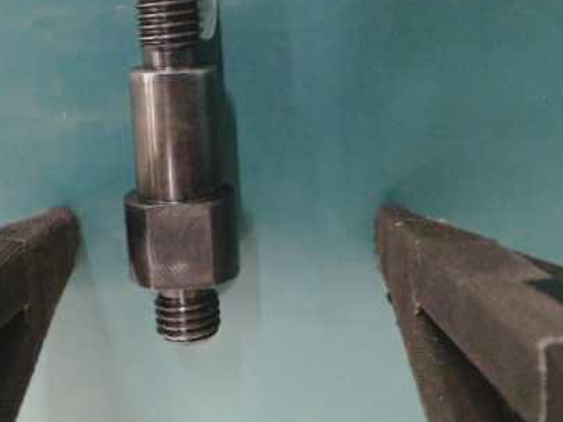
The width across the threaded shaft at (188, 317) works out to 1 centimetre.
